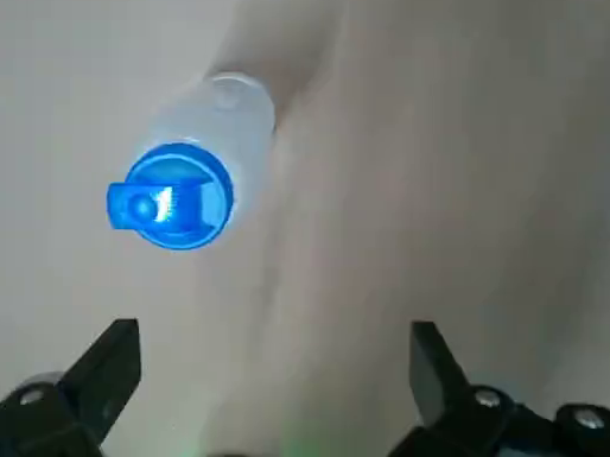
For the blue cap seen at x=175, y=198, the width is 2.4 inches.
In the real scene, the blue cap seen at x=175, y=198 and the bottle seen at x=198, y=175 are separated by 0.7 inches, point to point.
